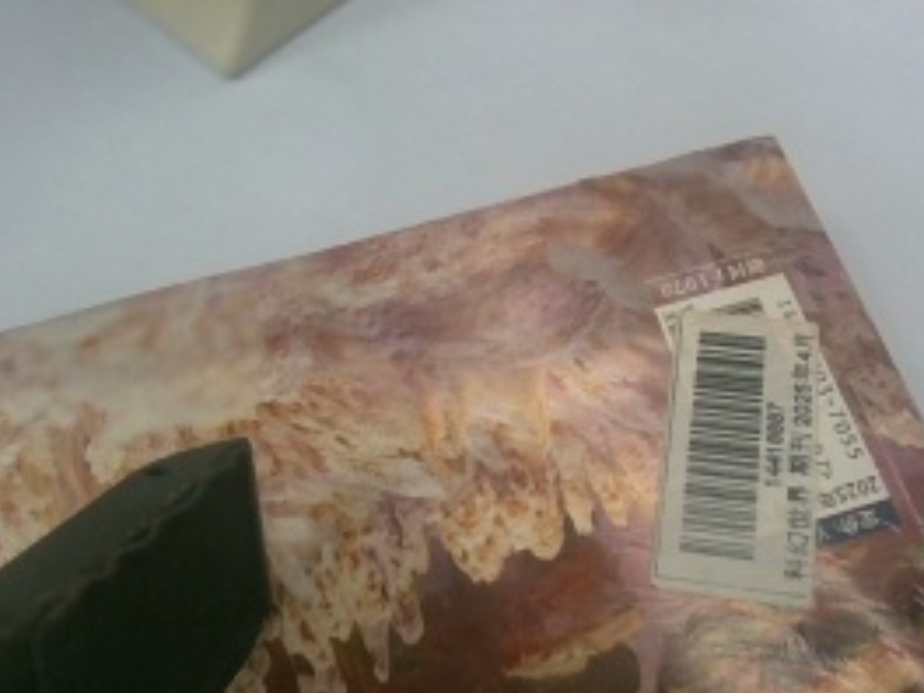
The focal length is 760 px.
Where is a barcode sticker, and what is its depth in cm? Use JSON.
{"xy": [736, 516], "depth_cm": 9.0}
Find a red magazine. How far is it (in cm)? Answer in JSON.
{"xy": [645, 624], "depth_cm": 8.5}
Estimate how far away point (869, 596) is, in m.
0.09
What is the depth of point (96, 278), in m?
0.14
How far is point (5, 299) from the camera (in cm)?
14.1
